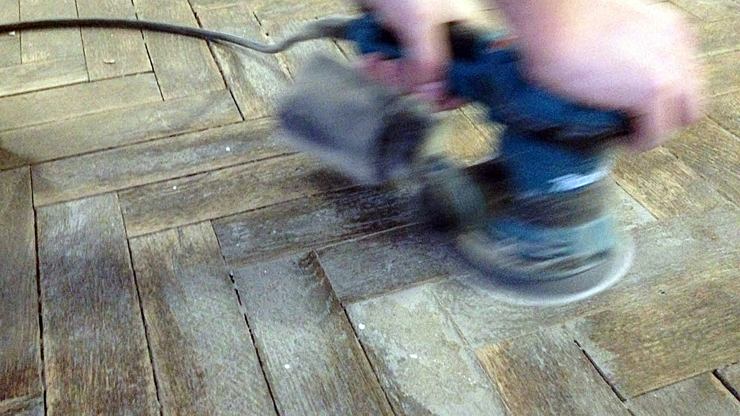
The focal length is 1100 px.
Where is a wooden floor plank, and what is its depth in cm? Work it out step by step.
Position in the image: (153, 161)
Edges: (36, 185), (277, 143)
Span in the image = √((277 − 36)² + (185 − 143)²) = 245 px
Actual span ≈ 24.0 cm
Distance = focal length × actual span / span in the image = 1100 × 24.0 / 245 = 107.8 cm
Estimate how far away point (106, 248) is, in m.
0.967
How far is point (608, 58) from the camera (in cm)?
82.5
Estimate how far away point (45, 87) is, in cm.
119.1
